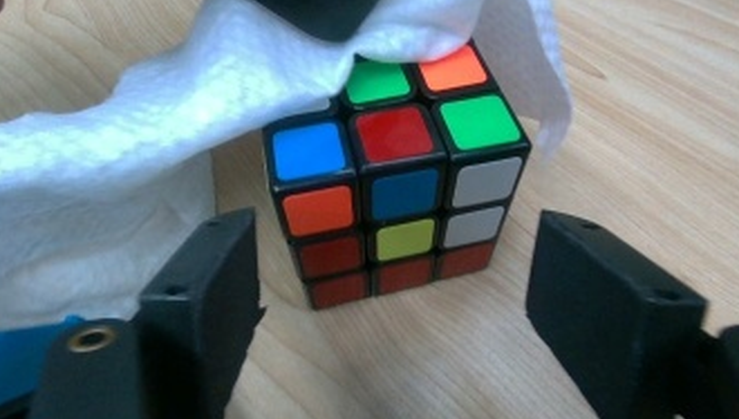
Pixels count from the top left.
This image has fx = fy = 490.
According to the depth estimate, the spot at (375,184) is 4.2 in from the camera.
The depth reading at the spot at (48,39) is 9.0 in.
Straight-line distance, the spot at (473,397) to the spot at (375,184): 2.5 in.
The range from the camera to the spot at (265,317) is 5.6 in.
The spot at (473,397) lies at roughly 5.0 in from the camera.
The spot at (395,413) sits 4.9 in from the camera.
